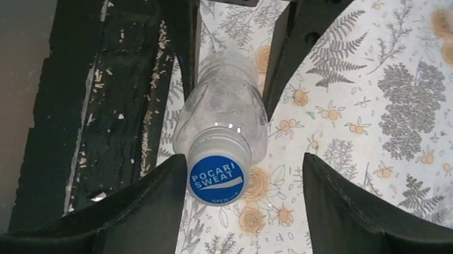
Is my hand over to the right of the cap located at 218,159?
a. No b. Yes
b
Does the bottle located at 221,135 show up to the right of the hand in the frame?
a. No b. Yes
a
